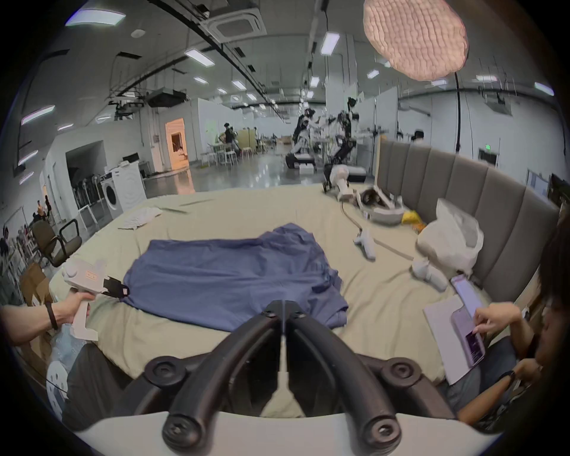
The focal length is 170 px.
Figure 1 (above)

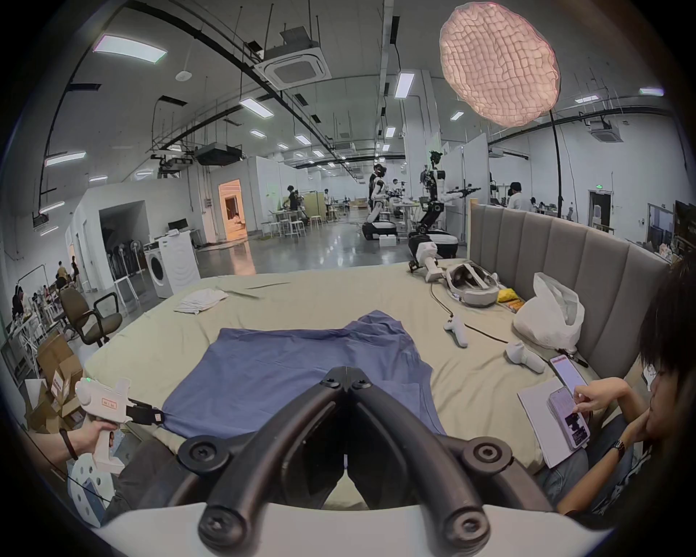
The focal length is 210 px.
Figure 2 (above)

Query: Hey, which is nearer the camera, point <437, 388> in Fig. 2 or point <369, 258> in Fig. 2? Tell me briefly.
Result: Pretty sure it's point <437, 388> in Fig. 2.
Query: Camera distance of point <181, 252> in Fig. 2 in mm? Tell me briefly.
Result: Looks like 2239 millimeters.
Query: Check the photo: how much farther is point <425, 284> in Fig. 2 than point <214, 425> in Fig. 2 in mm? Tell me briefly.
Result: Point <425, 284> in Fig. 2 sits 599 millimeters further back.
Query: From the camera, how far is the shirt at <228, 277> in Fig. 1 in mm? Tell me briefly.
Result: Approximately 417 millimeters.
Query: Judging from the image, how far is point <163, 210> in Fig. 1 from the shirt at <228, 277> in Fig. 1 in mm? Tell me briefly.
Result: roughly 777 millimeters
